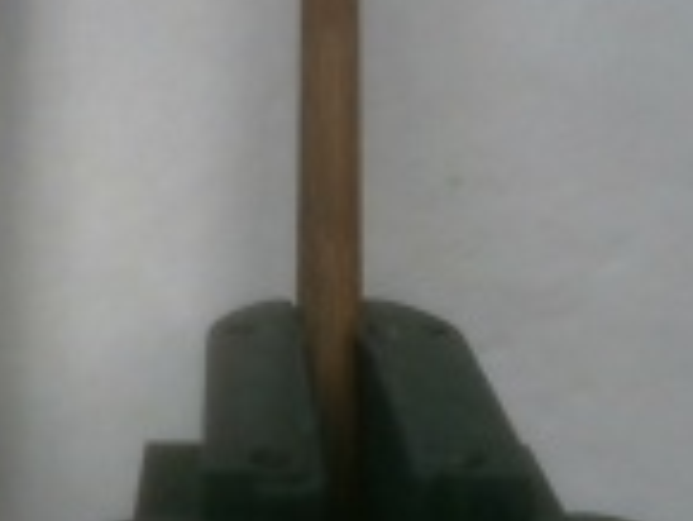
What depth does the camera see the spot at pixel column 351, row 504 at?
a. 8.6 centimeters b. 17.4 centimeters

a

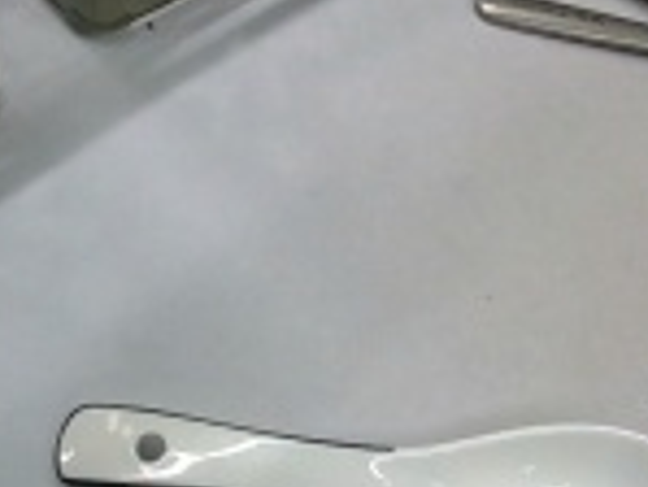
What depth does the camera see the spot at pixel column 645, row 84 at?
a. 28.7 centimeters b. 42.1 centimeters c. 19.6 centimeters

a

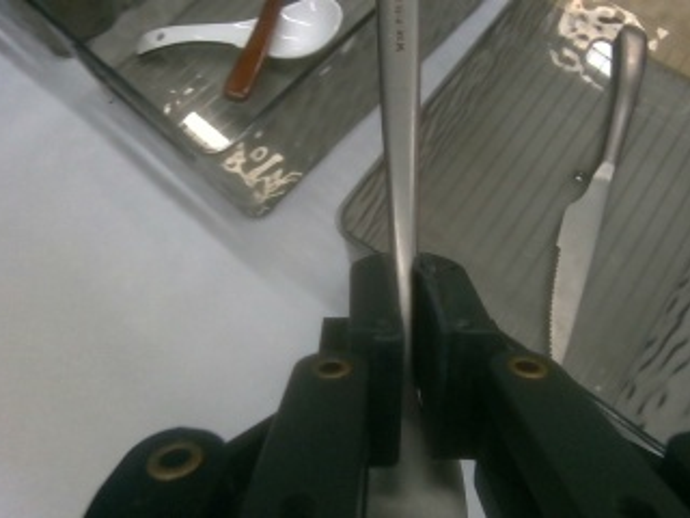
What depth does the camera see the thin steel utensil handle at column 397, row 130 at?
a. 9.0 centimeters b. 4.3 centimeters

a

